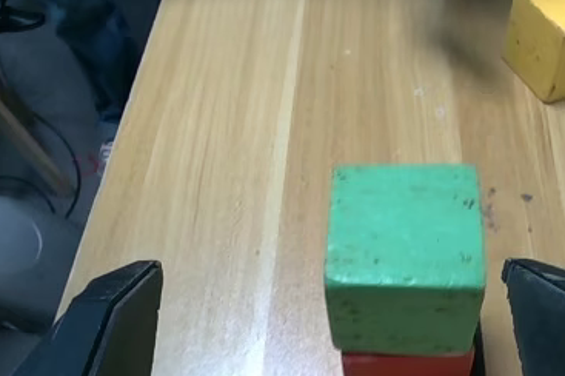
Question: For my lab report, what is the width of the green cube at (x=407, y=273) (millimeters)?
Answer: ~38 mm

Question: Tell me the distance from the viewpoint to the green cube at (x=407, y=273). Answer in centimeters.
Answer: ~14.6 cm

